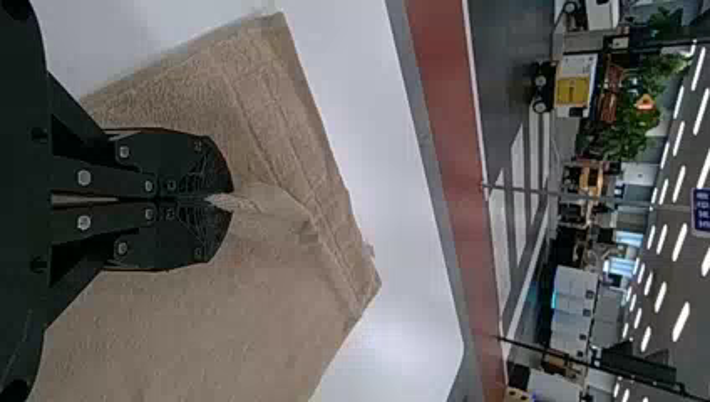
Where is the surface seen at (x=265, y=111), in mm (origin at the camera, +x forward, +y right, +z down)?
(283, -70, -69)

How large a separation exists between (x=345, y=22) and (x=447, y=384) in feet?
2.425

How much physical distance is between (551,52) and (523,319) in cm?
456.1

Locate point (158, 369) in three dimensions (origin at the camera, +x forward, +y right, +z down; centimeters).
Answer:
(23.8, -13.0, 11.2)

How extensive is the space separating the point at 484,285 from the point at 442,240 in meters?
1.669

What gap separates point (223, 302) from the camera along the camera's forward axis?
10.76 inches

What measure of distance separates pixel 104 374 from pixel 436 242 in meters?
0.487

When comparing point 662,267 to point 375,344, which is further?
point 662,267

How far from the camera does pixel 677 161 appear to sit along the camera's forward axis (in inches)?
352.77

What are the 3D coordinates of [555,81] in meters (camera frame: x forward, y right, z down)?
(4.675, 2.596, -1.537)

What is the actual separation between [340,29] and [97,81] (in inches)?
8.58

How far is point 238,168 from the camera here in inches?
10.62

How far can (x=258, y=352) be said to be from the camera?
1.014 ft

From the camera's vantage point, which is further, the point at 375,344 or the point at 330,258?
the point at 375,344

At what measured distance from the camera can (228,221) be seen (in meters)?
0.238

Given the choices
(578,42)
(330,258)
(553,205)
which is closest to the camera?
(330,258)

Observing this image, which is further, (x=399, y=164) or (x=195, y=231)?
(x=399, y=164)

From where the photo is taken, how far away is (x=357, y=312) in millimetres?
426

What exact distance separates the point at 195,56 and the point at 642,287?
34.072 ft

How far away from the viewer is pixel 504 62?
3.652 m

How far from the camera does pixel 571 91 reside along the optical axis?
457.2cm

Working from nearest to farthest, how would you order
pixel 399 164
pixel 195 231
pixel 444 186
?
pixel 195 231 → pixel 399 164 → pixel 444 186

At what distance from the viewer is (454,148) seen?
9.366 ft
